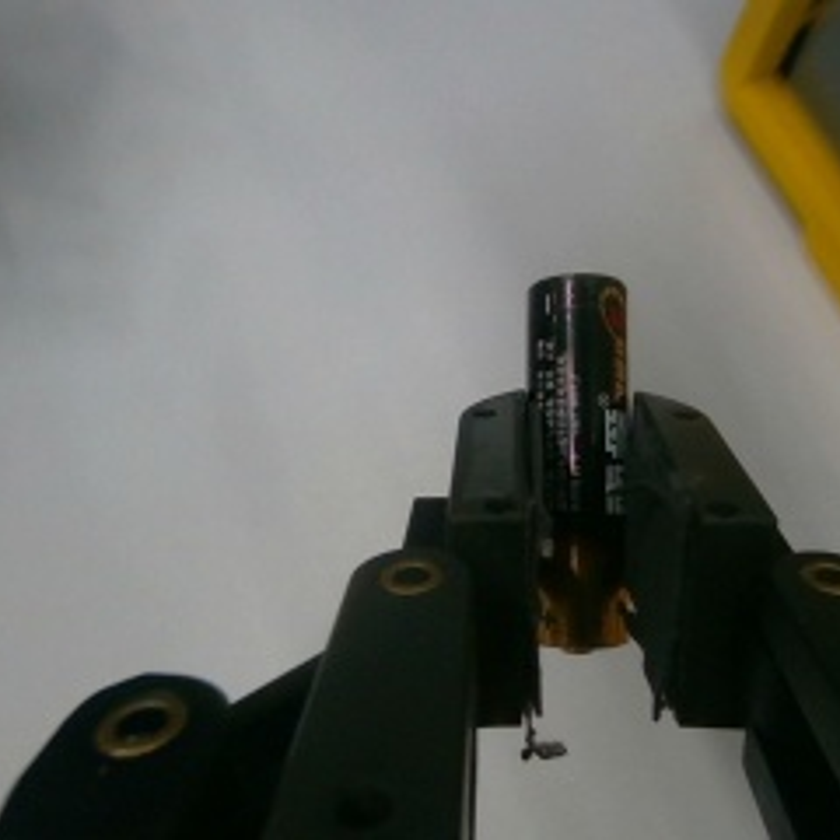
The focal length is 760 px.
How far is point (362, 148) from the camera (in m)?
0.30
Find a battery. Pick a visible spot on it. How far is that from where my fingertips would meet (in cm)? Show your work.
Where the fingertips would meet: pixel (563, 463), depth ≈ 11.2 cm
Battery: pixel (579, 302), depth ≈ 9.4 cm
Ahead = object depth − fingertip depth = 9.4 − 11.2 = -1.8 cm
Right of the fingertips ≈ 0.1 cm
Down from the fingertips ≈ -2.1 cm
Total distance = √(ahead² + right² + down²) = √((-1.8)² + 0.1² + (-2.1)²) = 2.8 cm
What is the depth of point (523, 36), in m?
0.32
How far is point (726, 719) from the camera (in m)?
0.08
